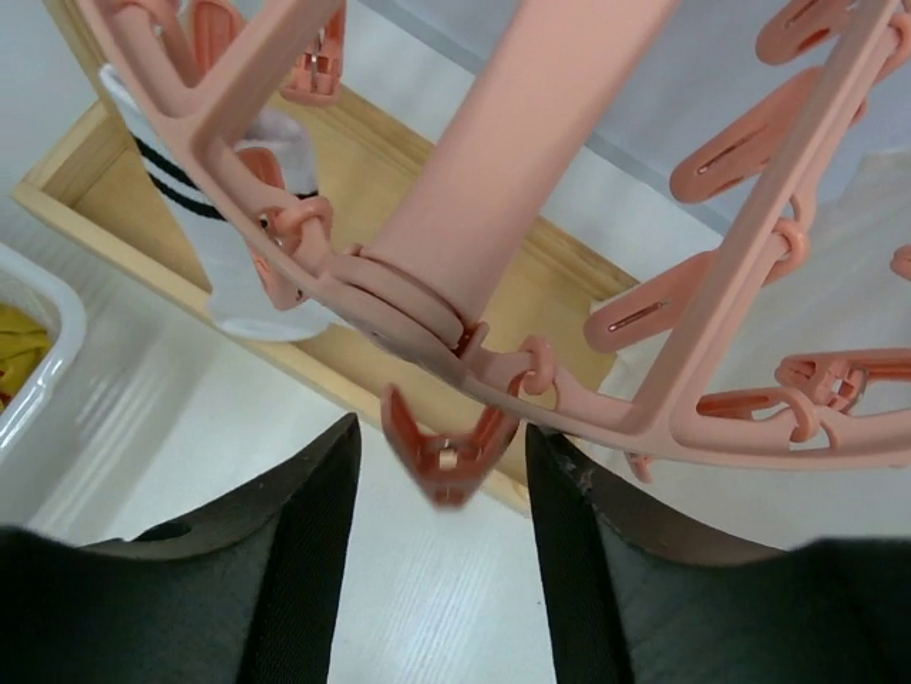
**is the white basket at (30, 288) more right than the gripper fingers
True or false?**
False

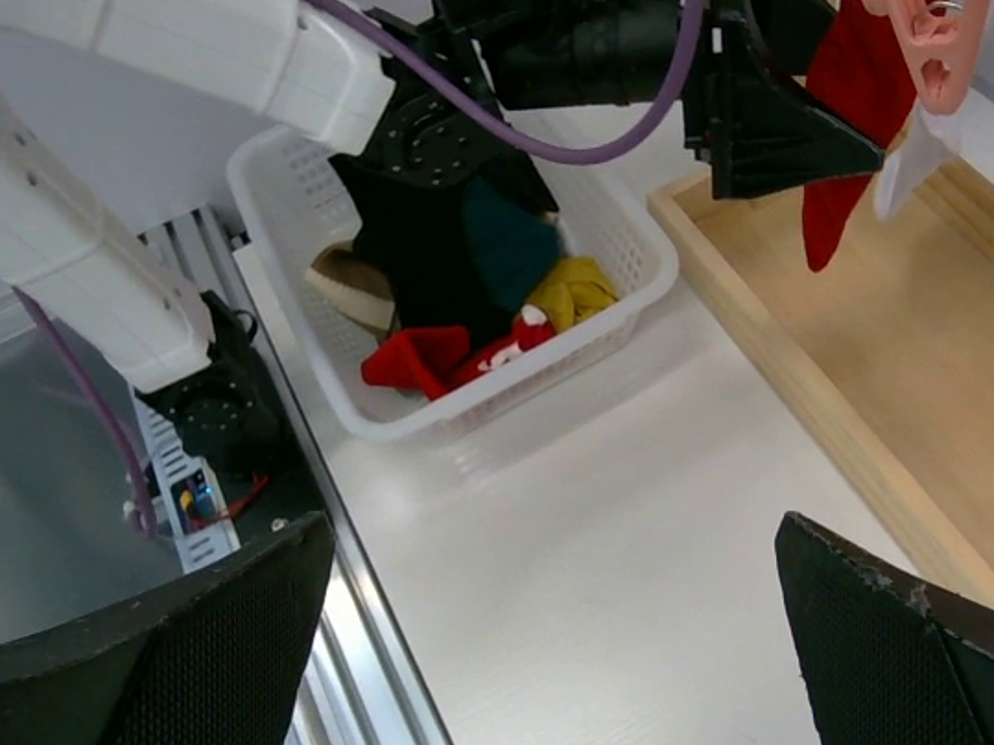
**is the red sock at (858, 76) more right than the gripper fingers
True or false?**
True

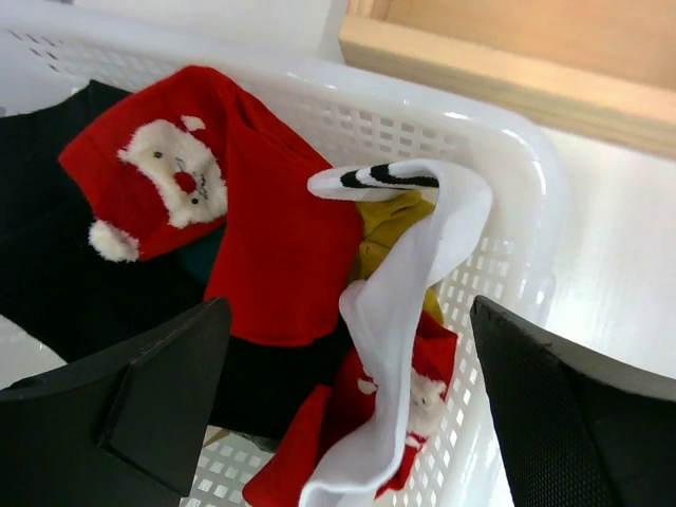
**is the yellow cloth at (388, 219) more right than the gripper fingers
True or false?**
True

